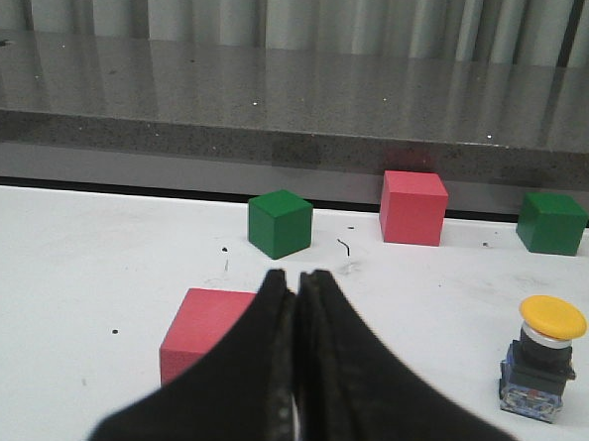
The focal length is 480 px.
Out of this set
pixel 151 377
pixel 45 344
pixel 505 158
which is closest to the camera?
pixel 151 377

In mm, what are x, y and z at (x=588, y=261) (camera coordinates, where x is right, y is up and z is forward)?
(303, -42, 502)

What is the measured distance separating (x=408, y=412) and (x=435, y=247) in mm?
469

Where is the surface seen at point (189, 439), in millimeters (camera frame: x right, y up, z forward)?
(-12, -25, 57)

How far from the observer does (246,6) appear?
3.537 feet

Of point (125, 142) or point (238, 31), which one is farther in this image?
point (238, 31)

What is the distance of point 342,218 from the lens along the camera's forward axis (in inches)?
22.20

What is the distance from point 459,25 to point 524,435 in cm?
97.2

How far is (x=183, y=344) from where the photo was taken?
0.287m

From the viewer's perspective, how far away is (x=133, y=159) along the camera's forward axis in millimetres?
582

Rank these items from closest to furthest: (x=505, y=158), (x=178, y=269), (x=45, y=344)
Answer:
(x=45, y=344)
(x=178, y=269)
(x=505, y=158)

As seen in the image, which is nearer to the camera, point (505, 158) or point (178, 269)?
point (178, 269)

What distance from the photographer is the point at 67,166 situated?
1.950ft

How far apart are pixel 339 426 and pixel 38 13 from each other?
4.264 ft

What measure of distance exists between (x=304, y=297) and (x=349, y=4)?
3.520ft

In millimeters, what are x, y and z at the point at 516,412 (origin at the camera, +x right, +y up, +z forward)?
(145, -125, 325)

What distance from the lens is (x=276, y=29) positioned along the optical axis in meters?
1.084

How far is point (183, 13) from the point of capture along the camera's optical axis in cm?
108.7

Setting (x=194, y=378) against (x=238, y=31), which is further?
(x=238, y=31)

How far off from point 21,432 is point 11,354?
7.5 centimetres

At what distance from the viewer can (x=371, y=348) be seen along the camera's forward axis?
0.277 feet

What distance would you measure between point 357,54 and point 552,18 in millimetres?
427

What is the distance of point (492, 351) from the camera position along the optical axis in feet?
1.241
